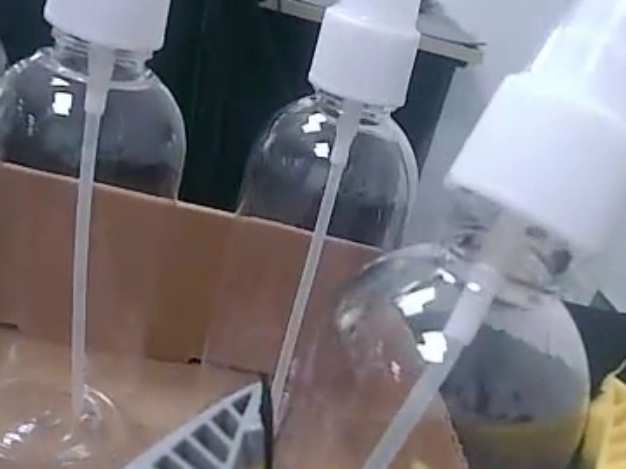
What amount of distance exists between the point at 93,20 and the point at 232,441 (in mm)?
83

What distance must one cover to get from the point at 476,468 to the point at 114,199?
95 mm

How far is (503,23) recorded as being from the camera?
4.820 feet

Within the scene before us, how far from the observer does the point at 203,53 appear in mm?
484

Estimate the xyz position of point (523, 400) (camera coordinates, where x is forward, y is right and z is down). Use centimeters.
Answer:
(11.3, 3.1, 2.4)

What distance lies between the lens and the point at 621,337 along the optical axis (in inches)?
14.64

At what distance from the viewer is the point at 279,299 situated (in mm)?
199

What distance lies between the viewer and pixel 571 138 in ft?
0.326

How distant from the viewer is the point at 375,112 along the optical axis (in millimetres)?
178

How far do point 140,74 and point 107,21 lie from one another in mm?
13

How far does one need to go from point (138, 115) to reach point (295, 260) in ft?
0.173

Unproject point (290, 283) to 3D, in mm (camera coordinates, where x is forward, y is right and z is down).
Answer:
(196, -6, 12)

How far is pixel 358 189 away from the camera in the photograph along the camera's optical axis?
0.603 ft

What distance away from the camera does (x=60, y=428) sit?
0.639ft

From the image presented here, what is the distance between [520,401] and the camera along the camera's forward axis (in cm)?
11.3

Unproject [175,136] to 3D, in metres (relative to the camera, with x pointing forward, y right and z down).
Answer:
(0.170, -0.029, -0.020)

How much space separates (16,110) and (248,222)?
57 millimetres
